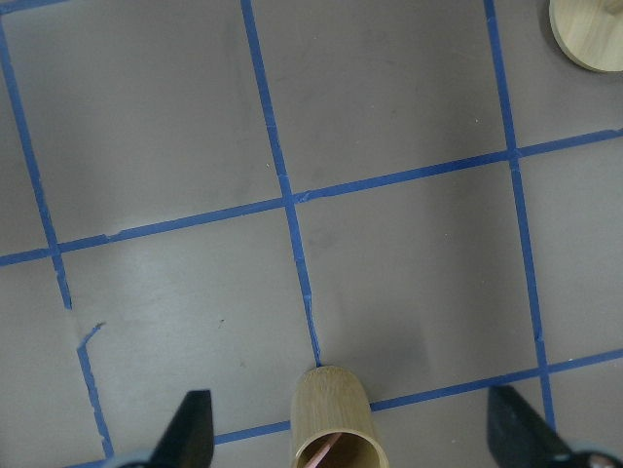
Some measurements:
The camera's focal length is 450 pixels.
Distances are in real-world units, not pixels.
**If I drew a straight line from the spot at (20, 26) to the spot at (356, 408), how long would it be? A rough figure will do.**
0.49 m

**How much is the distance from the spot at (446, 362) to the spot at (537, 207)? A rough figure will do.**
0.19 m

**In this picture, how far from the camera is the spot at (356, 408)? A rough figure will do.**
0.40 m

